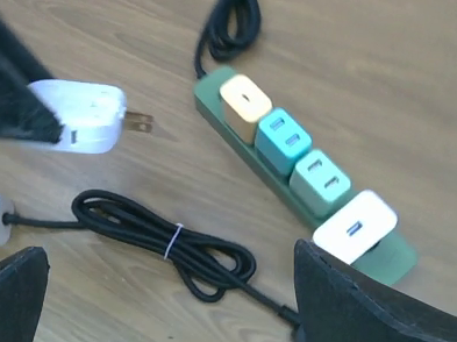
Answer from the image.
Is moving the gripper left a move toward the green plastic power strip? -> Nope
Based on the image, should the gripper go left or right to retreat from the white plug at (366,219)? -> Left
Does a forward translation of 200 mm leave the gripper's fingertips short of the point level with the green plastic power strip? -> Nope
